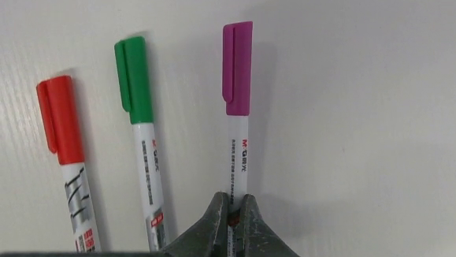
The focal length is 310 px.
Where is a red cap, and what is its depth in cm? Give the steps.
Location: (55, 91)
Edges: (53, 78), (67, 164)
Size in pixels = √((67 - 53)² + (164 - 78)²) = 87 px
True size ≈ 4.0 cm
Depth = focal length · true size / size in pixels = 310 · 4.0 / 87 = 14.3 cm
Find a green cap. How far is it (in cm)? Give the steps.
Location: (130, 50)
Edges: (129, 39), (138, 122)
Size in pixels = √((138 - 129)² + (122 - 39)²) = 83 px
True size ≈ 3.9 cm
Depth = focal length · true size / size in pixels = 310 · 3.9 / 83 = 14.6 cm
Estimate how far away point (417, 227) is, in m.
0.175
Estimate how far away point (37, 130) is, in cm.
14.7
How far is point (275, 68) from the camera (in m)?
0.160
